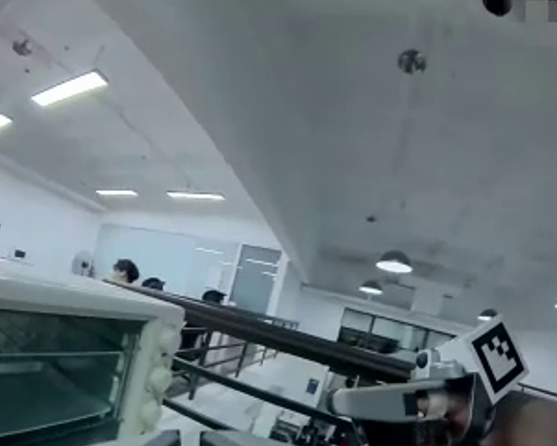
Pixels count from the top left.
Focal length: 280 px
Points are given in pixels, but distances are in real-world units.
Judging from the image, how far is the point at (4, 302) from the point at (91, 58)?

398.5 centimetres

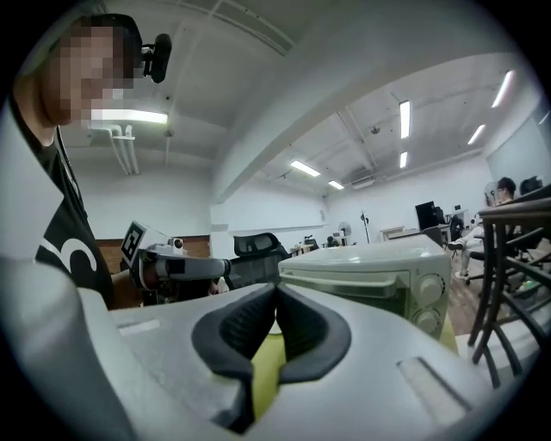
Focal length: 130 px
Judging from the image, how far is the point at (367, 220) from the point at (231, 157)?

546.8 centimetres

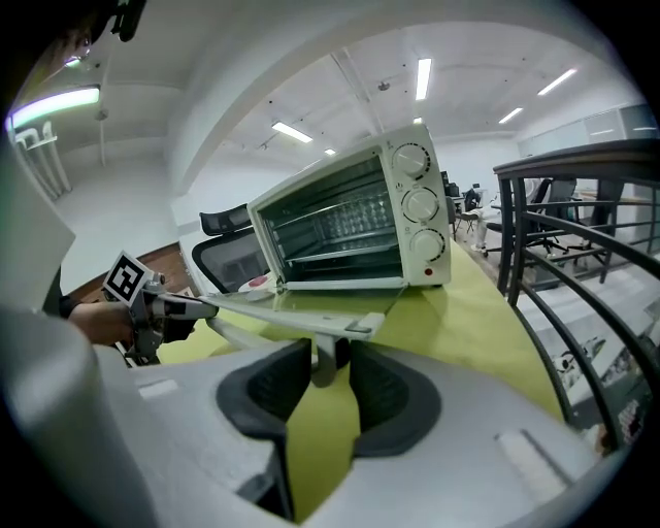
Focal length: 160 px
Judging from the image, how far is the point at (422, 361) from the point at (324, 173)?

29.2 centimetres

